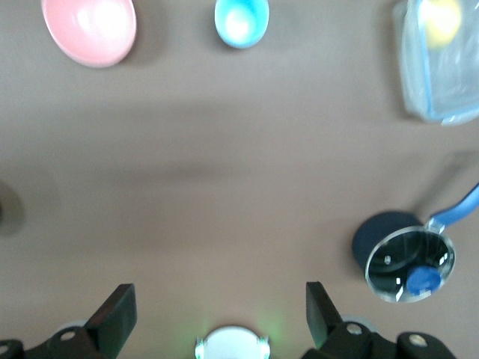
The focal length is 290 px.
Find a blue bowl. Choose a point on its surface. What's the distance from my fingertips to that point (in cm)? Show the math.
Where the fingertips would meet: pixel (222, 286), depth ≈ 16.4 cm
Blue bowl: pixel (242, 20), depth ≈ 47.4 cm
Forward = object depth − fingertip depth = 47.4 − 16.4 = 31.0 cm
Right of the fingertips ≈ 1.2 cm
Down from the fingertips ≈ -32.4 cm
Straight-line distance = √(forward² + right² + down²) = √(31.0² + 1.2² + (-32.4)²) = 44.9 cm
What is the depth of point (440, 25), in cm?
43.7
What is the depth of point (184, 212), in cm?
60.3
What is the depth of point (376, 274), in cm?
57.8
